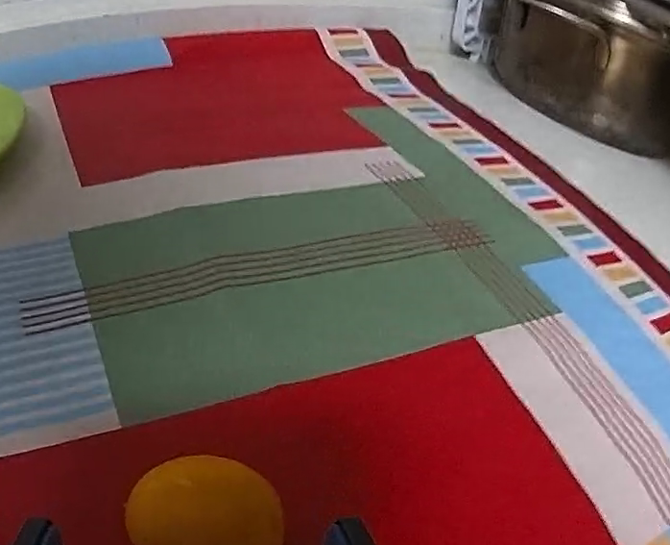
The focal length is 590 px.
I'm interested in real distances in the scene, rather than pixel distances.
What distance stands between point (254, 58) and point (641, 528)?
1.263 ft

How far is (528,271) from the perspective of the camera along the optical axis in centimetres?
26.7

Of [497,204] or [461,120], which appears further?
[461,120]

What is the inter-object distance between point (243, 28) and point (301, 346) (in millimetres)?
333

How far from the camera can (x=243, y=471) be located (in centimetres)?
12.9

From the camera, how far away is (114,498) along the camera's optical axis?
143 millimetres

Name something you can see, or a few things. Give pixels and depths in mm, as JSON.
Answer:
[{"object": "yellow-orange citrus", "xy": [204, 523], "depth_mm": 119}]

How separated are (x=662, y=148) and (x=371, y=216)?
0.328 m

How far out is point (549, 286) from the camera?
0.854ft

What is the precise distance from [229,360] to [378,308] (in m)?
0.064

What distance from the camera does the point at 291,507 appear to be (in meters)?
0.152

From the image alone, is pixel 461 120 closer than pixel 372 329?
No

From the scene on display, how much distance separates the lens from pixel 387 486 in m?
0.163

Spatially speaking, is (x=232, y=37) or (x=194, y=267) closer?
(x=194, y=267)

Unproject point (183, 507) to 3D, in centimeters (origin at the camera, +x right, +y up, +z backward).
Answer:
(-3.2, -5.2, -12.0)

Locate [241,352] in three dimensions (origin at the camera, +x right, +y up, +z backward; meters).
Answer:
(-0.031, -0.027, -0.195)

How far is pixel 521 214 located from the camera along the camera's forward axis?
30.9 cm

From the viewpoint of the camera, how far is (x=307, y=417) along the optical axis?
7.02 inches
